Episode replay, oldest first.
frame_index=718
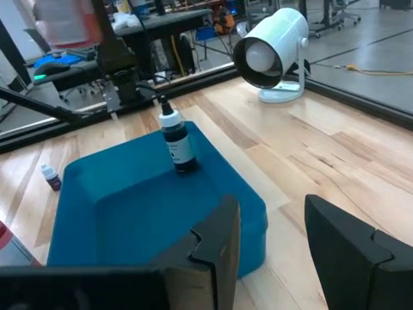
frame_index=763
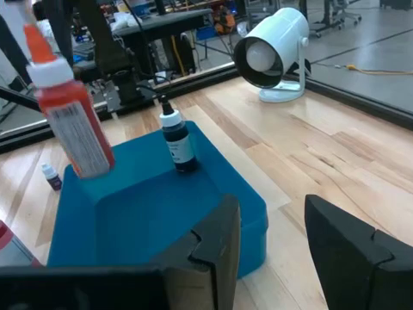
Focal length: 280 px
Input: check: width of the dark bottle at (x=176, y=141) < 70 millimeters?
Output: Yes
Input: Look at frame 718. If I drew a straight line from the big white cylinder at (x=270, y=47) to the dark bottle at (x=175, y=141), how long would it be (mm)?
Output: 271 millimeters
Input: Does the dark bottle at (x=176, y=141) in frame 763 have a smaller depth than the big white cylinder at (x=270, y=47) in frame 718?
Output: Yes
